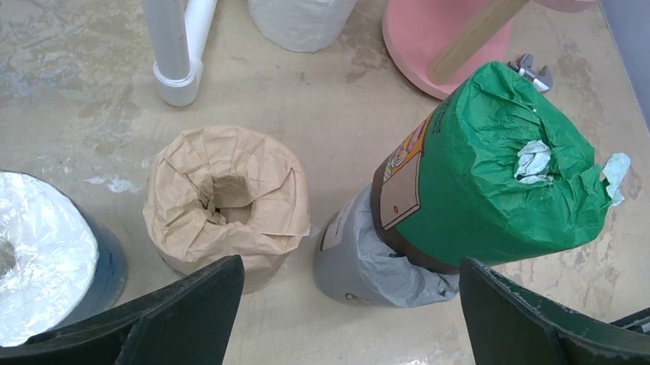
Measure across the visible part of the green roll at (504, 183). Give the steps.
Physical size ≈ 13.8 cm
Endpoints: (424, 266), (568, 119)
Size in pixels = sqrt((568 - 424)^2 + (266 - 119)^2) = 206 px
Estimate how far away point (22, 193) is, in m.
0.212
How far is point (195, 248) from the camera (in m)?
0.218
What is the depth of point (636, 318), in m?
0.536
